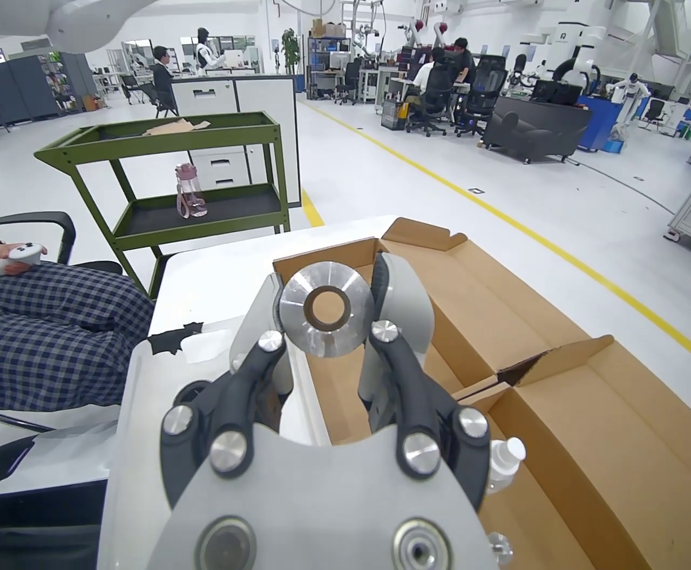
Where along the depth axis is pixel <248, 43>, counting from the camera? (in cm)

504.9 centimeters.

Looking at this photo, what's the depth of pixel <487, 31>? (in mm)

4855 millimeters.

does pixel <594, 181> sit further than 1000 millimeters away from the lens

Yes.

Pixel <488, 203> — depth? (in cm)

217.2 centimeters.

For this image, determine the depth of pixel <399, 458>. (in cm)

5.6 centimeters.

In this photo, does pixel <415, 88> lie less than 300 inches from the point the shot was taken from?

Yes.

